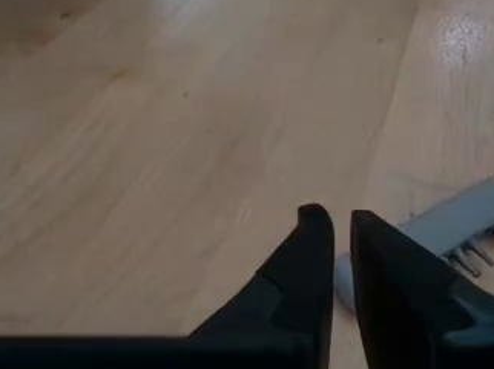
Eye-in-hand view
[request] Is the grey bit holder at column 484, row 205 located at the right of the gripper, in this picture? Return a boolean.
[reply] True
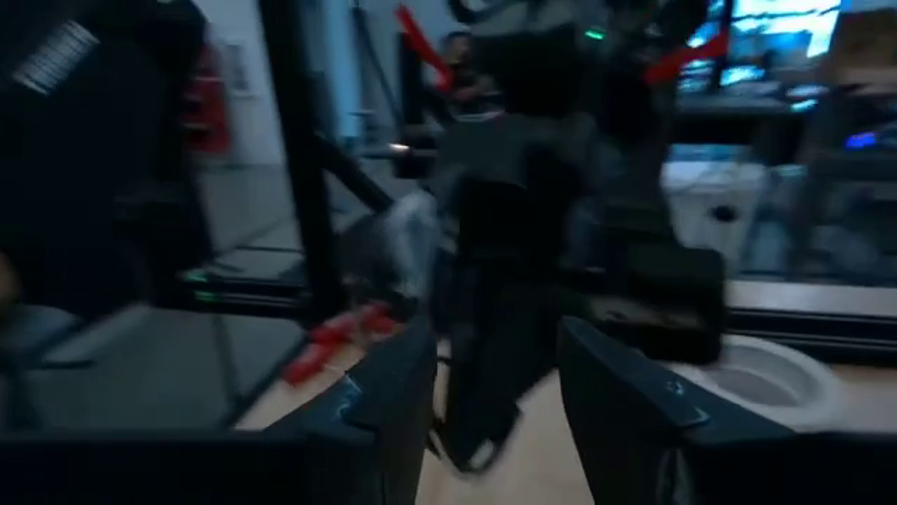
[request] Is the white tape roll at column 764, row 376 located at the right of the gripper, in this picture? Return a boolean.
[reply] True
